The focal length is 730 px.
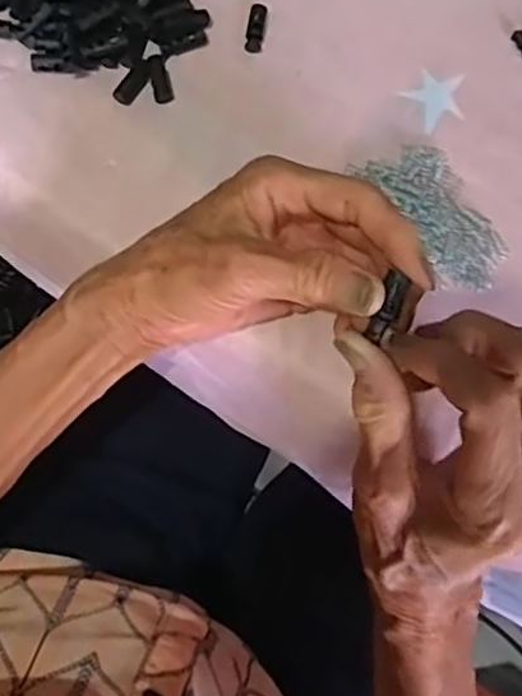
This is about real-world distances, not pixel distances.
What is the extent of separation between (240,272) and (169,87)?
5.40 inches

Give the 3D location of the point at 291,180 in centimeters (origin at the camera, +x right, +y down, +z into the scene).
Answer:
(1.2, -6.9, 28.9)

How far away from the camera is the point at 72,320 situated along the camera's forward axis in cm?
31.3

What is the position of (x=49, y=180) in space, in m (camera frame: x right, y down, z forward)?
(-0.105, -0.083, 0.344)

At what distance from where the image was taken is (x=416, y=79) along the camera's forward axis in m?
0.38

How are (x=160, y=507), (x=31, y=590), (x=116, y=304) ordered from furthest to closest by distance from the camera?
(x=160, y=507) > (x=31, y=590) > (x=116, y=304)

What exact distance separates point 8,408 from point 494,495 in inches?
8.06

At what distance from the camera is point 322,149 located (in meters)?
0.36

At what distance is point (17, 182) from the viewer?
1.122ft

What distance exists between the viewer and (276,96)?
362 mm

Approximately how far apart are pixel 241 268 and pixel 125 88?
5.57 inches

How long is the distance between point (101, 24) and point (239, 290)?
0.558ft

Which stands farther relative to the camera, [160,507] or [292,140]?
[160,507]

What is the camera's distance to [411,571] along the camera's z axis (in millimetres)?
290

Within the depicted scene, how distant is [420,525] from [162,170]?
0.20 metres

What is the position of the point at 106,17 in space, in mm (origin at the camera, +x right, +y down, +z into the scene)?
(-78, -168, 345)

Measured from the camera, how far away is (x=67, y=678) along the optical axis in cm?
34.8

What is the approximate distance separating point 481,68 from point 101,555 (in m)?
0.34

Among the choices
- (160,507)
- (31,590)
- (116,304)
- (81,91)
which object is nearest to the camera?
(116,304)

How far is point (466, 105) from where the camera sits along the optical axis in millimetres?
377

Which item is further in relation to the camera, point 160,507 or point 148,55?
point 160,507

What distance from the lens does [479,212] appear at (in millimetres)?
366

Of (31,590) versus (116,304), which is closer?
(116,304)
